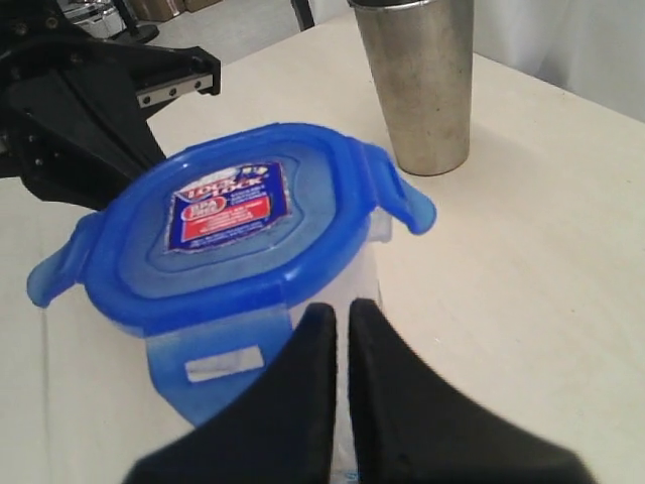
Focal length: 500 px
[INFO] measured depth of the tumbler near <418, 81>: 35.1 centimetres
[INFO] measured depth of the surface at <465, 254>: 33.9 centimetres
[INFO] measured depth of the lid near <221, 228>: 14.0 centimetres
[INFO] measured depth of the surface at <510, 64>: 52.2 centimetres
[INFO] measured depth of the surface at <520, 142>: 41.8 centimetres
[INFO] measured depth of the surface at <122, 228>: 15.3 centimetres
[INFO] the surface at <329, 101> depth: 55.8 centimetres
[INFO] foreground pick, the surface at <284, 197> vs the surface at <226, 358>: The surface at <226, 358>
